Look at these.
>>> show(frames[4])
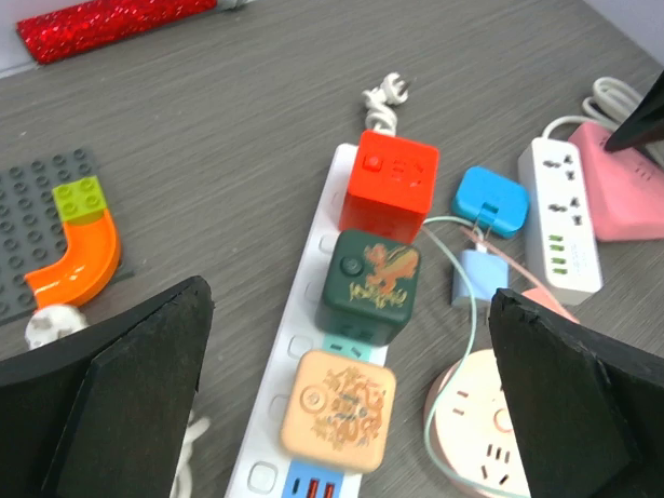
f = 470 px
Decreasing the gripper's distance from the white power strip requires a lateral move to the right.
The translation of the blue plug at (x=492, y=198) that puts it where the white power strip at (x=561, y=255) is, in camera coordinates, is 5.0 centimeters to the right, 5.1 centimeters down and 3.2 centimeters back.
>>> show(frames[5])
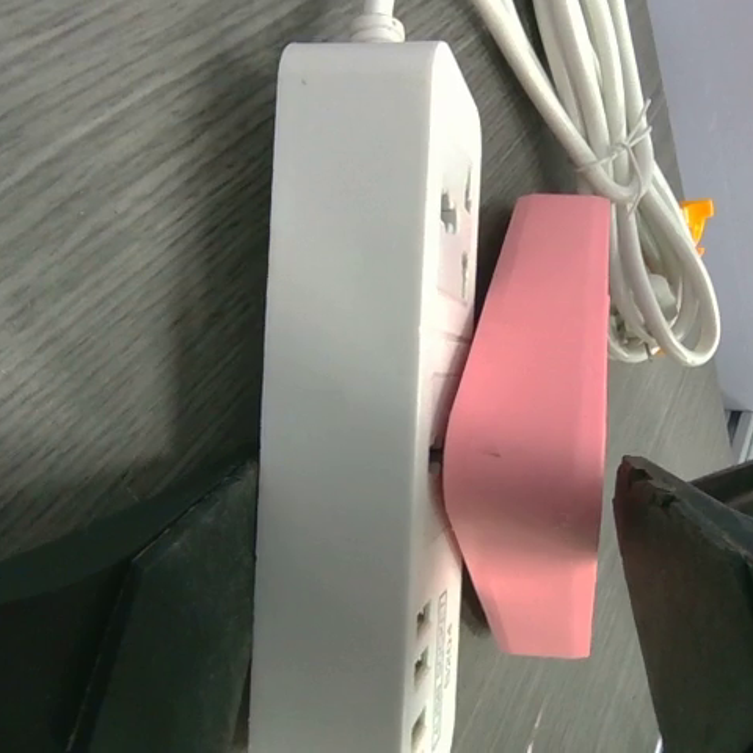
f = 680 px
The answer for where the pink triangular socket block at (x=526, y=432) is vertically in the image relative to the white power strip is down.
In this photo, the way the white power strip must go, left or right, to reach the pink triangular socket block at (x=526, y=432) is right.
